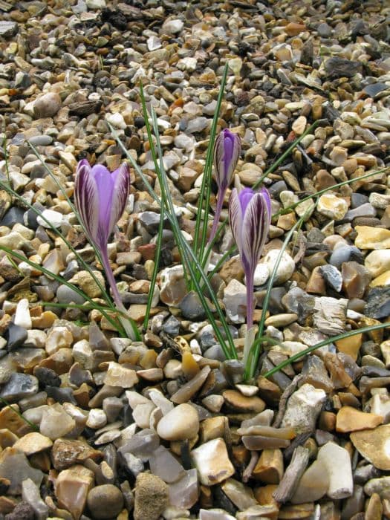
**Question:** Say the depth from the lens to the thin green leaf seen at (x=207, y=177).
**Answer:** 46.0 cm

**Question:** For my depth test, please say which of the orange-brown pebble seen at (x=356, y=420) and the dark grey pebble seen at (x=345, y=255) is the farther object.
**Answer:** the dark grey pebble

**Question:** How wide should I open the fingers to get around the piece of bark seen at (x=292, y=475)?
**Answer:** 0.7 cm

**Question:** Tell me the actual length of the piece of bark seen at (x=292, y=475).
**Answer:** 2.6 cm

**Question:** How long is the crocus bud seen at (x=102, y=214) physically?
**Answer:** 8.1 cm

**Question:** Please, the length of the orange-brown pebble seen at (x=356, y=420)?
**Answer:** 2.2 cm

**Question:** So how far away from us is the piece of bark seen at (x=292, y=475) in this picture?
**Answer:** 35.8 cm

